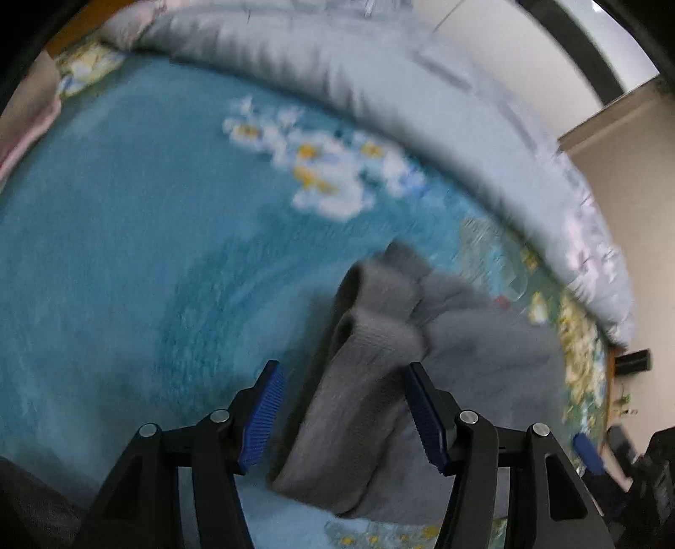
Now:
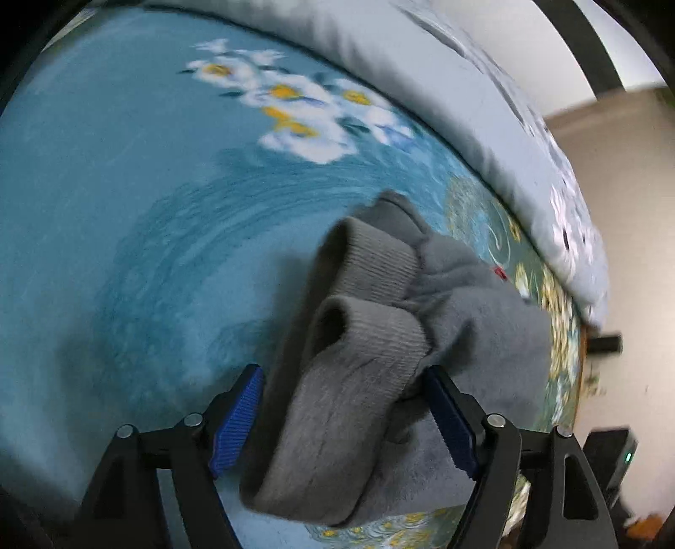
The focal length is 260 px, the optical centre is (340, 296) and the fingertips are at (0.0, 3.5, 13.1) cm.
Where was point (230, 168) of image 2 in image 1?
[268, 224]
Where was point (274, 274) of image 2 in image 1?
[306, 312]
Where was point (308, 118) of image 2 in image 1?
[331, 175]
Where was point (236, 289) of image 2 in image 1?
[276, 324]
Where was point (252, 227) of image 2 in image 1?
[288, 273]
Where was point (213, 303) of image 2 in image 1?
[258, 336]
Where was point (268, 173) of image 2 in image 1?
[300, 227]
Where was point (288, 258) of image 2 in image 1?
[317, 298]
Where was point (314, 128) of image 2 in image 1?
[337, 184]
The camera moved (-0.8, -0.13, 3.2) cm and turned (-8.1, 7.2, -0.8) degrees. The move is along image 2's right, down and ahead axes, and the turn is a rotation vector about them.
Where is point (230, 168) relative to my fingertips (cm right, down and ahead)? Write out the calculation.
In image 1: (268, 224)
Lens distortion: too large to triangulate
Depth by eye ≈ 13.7 cm
Right of the camera ≈ -6.8 cm
Down from the camera ≈ -8.0 cm
From the fingertips = (right, down, depth) − fingertips = (-6.8, -8.0, 13.7) − (0.0, 3.5, 13.1) = (-6.8, -11.5, 0.6) cm
Between the fingers? no
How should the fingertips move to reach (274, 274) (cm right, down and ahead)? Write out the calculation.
In image 1: (306, 312)
Lens distortion: small
Without the rotation = (306, 312) rotated by (8.1, -7.2, 0.8) degrees = (272, 274)
Parallax in x = 272 − 274 = -2 px, too small to triangulate
Depth by eye ≈ 14.4 cm
Right of the camera ≈ -3.8 cm
Down from the camera ≈ -1.3 cm
From the fingertips = (right, down, depth) − fingertips = (-3.8, -1.3, 14.4) − (0.0, 3.5, 13.1) = (-3.8, -4.8, 1.3) cm
Between the fingers? no
